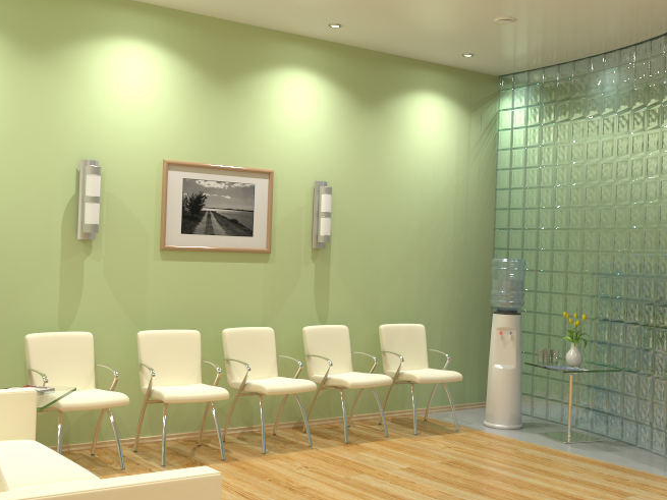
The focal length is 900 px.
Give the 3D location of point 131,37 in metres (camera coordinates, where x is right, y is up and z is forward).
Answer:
(-1.52, 1.60, 6.81)

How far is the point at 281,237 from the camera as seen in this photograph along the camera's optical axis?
7.63 meters

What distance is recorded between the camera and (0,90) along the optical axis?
20.5 ft

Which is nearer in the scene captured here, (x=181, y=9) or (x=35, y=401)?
(x=35, y=401)

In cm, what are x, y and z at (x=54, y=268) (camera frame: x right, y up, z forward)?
(-200, -13, 650)

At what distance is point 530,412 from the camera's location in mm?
8637

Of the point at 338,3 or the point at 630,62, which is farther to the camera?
the point at 630,62

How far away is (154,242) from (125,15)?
1.72 metres

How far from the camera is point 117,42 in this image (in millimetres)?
6743

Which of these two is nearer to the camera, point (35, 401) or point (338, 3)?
point (35, 401)

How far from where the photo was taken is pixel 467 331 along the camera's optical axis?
8.94 meters

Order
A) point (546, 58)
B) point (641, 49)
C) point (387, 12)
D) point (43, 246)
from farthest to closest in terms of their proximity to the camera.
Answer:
point (546, 58), point (641, 49), point (387, 12), point (43, 246)

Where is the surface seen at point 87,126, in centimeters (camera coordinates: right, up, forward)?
(-180, 90, 662)

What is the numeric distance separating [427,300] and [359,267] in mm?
880

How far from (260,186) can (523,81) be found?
3041 mm

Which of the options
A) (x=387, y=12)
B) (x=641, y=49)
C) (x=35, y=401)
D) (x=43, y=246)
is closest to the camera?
(x=35, y=401)

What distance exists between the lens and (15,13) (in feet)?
20.7

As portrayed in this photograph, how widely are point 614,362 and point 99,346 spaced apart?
425 cm

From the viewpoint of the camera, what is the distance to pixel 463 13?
6.81 metres

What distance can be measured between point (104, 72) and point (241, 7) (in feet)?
3.76

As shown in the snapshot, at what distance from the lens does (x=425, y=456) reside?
6.78m

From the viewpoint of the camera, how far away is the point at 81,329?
261 inches

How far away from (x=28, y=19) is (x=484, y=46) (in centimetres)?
376
